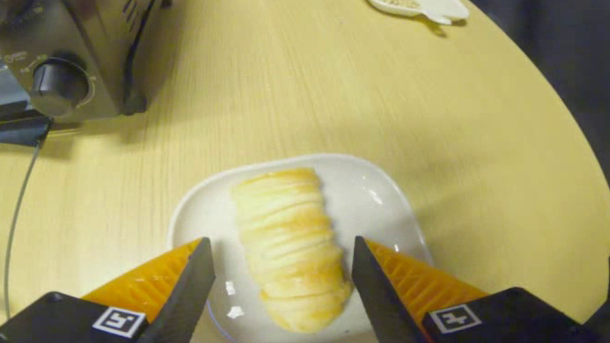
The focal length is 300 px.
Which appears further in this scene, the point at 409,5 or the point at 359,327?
the point at 409,5

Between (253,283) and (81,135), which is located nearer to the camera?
(253,283)

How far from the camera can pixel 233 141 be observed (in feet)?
0.64

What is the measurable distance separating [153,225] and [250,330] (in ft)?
0.29

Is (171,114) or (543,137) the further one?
(543,137)

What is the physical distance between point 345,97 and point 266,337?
0.631 feet

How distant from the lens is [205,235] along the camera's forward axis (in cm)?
15.9

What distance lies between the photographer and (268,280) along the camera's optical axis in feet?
0.47

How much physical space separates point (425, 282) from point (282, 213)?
8.5 cm

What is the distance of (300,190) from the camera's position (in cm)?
16.7

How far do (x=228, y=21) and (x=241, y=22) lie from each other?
0.54 inches

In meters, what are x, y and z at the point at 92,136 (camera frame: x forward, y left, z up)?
(0.182, 0.158, 0.025)

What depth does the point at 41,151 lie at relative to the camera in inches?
6.66

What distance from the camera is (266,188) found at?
0.17 metres

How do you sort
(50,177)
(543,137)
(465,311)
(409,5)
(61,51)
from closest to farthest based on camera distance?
(465,311) → (61,51) → (50,177) → (543,137) → (409,5)

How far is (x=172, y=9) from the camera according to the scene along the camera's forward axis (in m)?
0.26

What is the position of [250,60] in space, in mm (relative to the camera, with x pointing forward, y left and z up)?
(230, 45, 105)

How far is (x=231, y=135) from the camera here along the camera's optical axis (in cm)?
19.6

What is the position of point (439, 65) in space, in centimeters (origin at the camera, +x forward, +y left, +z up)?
(25.3, -13.3, 11.3)

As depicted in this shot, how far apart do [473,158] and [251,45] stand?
0.710 feet

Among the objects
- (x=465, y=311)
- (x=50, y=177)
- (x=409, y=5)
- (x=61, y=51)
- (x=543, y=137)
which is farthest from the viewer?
(x=409, y=5)

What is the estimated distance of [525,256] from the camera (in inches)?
6.83

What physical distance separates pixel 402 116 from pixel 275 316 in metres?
0.18
